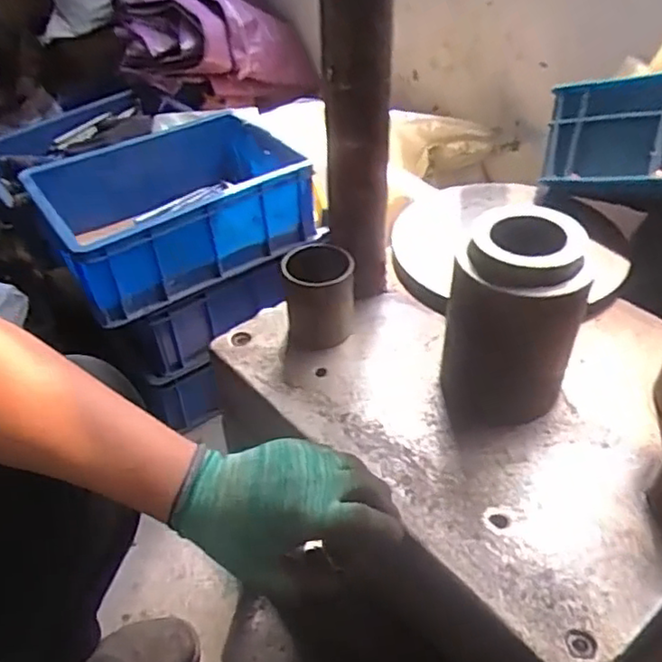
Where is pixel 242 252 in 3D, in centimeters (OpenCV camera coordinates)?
(-14.1, -12.5, 103.0)

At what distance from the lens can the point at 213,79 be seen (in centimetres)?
132.5

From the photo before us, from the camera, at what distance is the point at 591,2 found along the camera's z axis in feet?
3.452

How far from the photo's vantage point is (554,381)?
0.580 metres

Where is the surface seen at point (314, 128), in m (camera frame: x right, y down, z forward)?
(-0.032, -0.397, 1.284)

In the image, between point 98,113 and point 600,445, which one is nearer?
point 600,445

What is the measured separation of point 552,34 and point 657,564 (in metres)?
0.941

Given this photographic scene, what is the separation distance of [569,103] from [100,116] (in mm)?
932

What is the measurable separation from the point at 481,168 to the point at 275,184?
0.426 metres

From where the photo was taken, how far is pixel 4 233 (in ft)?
4.226

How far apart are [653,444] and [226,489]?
0.370m

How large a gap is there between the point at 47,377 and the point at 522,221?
0.391 meters

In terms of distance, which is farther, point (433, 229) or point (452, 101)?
point (452, 101)

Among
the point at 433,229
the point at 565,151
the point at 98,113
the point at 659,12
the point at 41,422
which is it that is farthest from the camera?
the point at 98,113

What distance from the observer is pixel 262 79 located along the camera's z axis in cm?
133.4

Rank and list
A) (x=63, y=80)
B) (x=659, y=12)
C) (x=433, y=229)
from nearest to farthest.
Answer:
(x=433, y=229) < (x=659, y=12) < (x=63, y=80)

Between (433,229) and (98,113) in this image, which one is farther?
(98,113)

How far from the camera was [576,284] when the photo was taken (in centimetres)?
50.3

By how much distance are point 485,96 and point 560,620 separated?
108.8 cm

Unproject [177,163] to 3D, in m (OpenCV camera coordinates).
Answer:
(-0.269, -0.294, 1.136)

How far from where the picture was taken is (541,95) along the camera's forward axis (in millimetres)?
1272

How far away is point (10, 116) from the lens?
159.7 centimetres

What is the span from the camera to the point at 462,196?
0.869 m
